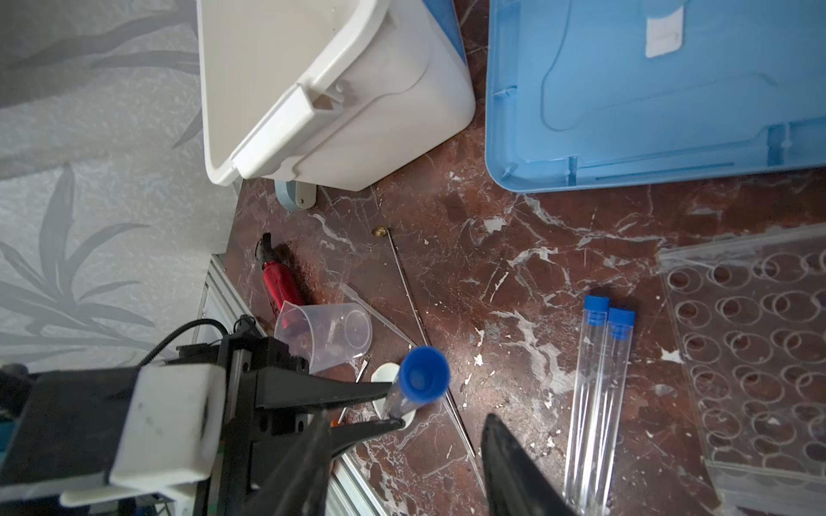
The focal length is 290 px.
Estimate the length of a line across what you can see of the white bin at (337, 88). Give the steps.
Real span ≈ 26.3 cm
Edges: (201, 95), (473, 95)
Apparent span = 473 - 201 = 272 px
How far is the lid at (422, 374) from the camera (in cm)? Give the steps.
Real span ≈ 1.6 cm
Edges: (400, 367), (448, 383)
Apparent span = √((448 - 400)² + (383 - 367)²) = 51 px
Depth = focal length × real span / apparent span = 290 × 1.6 / 51 = 9.1 cm
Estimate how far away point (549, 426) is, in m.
0.244
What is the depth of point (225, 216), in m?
0.695
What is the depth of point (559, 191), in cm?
24.6
